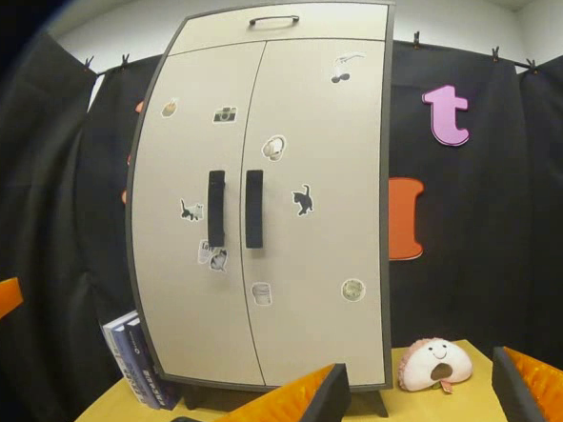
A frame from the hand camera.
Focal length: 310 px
point-to-point distance the pink plush toy @ (436, 364)–the cabinet @ (260, 209) (centimeters): 63.6
Euclidean the point at (161, 267)–the point at (478, 51) (centimeters): 175.7
measured depth of the pink plush toy @ (436, 364) (centimeters): 64.1
the point at (348, 60) / the point at (372, 108) distance (centimeters): 14.3
measured depth of the cabinet @ (260, 209) (centimeters): 56.0
the point at (348, 60) range from camera (centimeters): 57.6
distance from the point at (559, 404) to the point at (285, 45) (centimeters): 75.5
